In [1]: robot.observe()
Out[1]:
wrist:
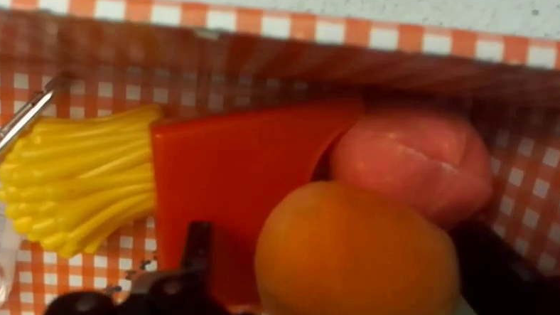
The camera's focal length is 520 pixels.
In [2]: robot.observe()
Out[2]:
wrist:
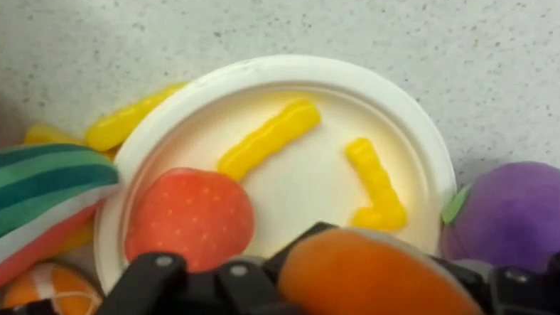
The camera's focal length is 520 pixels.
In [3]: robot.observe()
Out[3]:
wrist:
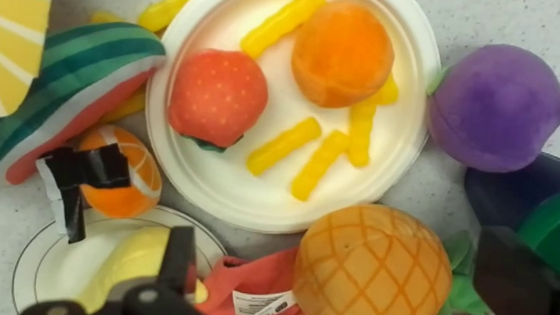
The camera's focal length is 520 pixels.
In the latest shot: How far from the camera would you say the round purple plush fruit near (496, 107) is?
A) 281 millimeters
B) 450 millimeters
A
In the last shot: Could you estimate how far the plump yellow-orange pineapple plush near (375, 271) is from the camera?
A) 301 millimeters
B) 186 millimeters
A
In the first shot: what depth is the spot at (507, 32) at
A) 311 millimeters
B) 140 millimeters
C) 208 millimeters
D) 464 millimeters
C
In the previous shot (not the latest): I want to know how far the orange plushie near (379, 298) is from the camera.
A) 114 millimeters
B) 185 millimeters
A
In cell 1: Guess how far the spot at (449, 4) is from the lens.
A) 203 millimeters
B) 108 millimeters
A
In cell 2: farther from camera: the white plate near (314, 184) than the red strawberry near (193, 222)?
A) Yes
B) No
A
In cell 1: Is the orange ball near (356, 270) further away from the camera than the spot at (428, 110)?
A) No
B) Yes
A
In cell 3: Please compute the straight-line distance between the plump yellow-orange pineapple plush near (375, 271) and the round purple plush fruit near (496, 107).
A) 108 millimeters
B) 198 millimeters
A
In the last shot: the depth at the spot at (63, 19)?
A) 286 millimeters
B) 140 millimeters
A
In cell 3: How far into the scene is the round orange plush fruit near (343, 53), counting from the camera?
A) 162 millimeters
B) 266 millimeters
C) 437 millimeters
B
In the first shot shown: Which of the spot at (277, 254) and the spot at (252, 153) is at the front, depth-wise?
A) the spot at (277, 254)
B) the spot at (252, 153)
A
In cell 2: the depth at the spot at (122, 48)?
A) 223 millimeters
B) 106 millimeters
A
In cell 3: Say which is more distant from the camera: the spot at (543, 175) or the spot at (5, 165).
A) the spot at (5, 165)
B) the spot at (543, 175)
B
